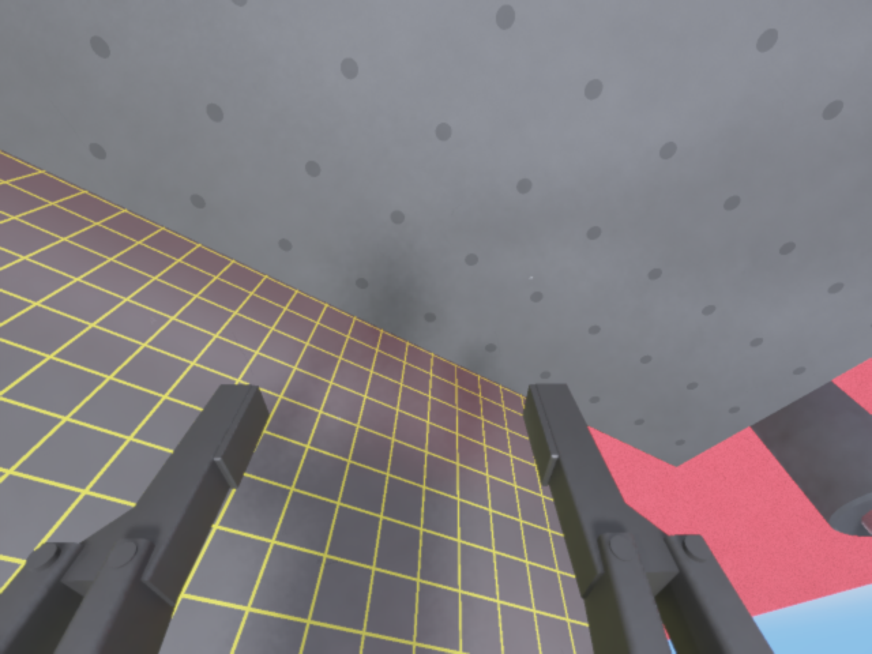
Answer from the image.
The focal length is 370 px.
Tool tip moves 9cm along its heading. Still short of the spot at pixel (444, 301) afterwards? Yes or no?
Yes
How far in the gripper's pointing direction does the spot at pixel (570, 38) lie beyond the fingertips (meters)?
0.107m more.
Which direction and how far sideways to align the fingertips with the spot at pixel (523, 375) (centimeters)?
7.7cm to the right, approximately.
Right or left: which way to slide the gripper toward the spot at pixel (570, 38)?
From what I can see, right.
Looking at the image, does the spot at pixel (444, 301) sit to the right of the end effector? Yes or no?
Yes
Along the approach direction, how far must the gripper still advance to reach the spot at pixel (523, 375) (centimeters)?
10.8cm forward.
